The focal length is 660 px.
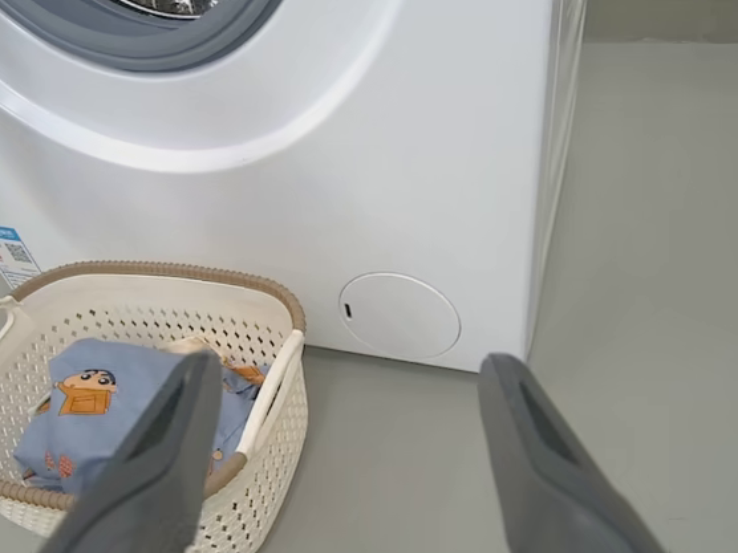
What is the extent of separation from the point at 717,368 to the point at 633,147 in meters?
0.34

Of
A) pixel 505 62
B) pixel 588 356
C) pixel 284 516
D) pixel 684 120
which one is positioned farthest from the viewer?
pixel 684 120

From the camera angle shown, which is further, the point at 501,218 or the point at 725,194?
the point at 725,194

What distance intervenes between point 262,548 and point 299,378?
0.459ft

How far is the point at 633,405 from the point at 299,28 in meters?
0.40

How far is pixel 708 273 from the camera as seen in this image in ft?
2.17

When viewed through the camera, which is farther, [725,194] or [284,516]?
[725,194]

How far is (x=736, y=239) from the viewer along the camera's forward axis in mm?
689

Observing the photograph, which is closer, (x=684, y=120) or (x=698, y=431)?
(x=698, y=431)

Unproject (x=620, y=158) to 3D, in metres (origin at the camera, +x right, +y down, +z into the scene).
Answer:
(0.304, -0.143, 0.810)

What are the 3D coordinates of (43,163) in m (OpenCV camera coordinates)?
(-0.284, -0.098, 0.552)

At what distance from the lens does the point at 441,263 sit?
19.55 inches

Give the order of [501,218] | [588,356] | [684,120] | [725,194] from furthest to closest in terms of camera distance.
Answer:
1. [684,120]
2. [725,194]
3. [588,356]
4. [501,218]

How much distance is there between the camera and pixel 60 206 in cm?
58.4

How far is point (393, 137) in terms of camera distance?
431mm

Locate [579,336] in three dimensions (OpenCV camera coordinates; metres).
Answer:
(0.193, 0.055, 0.616)

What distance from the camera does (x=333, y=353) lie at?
0.63 m

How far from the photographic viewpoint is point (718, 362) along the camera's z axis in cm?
58.1

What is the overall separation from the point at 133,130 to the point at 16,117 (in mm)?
103

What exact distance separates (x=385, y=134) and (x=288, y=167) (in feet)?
0.27

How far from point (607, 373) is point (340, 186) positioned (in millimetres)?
293

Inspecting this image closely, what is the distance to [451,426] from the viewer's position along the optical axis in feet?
1.84

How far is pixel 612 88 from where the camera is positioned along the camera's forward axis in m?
0.94
